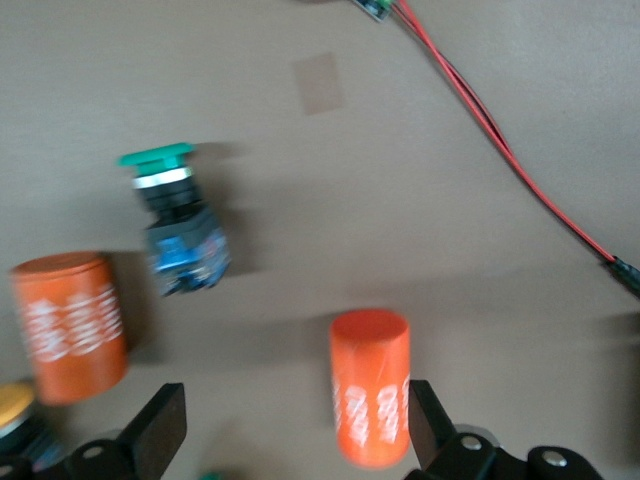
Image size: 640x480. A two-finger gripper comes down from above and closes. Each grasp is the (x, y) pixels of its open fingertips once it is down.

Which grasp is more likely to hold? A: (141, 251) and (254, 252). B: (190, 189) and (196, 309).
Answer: A

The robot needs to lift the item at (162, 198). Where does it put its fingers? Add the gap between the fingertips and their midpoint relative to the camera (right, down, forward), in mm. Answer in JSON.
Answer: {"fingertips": [[146, 224], [230, 208]], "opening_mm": 52, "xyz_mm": [-80, -17, 227]}

